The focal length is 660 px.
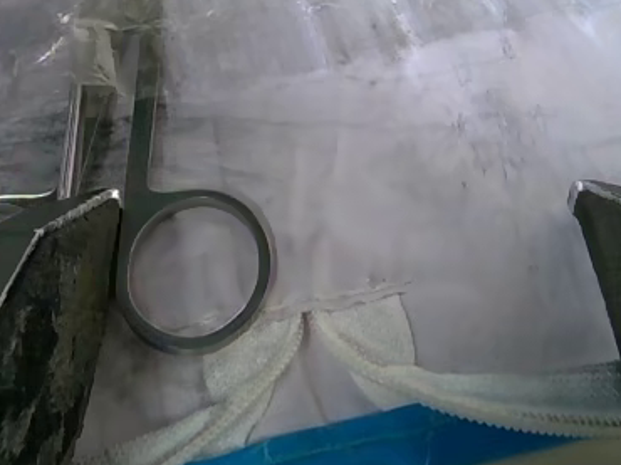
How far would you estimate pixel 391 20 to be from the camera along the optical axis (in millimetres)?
124

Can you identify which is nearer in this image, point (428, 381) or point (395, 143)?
point (428, 381)

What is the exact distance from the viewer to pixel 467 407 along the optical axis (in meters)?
0.089

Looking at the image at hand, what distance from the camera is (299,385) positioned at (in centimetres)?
9.3

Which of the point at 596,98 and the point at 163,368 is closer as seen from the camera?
the point at 163,368

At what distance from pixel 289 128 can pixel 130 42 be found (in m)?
0.037

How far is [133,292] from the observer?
0.098 m

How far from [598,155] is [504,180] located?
1.7 cm

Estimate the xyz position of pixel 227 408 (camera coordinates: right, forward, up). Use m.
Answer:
(-0.011, 0.090, -0.023)

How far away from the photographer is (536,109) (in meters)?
0.114

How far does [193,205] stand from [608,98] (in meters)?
0.075

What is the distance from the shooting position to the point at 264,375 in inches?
3.61

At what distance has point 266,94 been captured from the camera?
0.384 feet

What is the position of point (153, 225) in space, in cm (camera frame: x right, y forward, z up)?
(-2.5, 10.3, 0.1)

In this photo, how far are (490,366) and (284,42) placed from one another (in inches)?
2.69

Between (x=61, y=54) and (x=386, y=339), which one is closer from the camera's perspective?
(x=386, y=339)

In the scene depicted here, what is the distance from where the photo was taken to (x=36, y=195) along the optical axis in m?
0.104

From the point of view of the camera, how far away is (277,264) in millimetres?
101

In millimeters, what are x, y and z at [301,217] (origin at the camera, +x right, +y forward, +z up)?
(-2, 105, 3)

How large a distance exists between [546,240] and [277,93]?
52mm

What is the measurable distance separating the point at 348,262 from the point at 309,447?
0.027 metres
